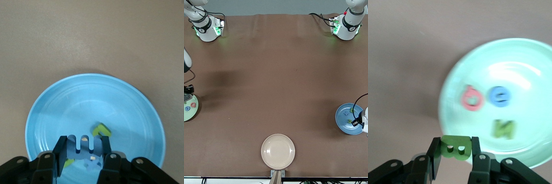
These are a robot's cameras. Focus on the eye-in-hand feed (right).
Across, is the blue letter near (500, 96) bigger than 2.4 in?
no
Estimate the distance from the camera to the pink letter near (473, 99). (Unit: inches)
8.9 in
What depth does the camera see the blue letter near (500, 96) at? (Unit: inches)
8.9 in
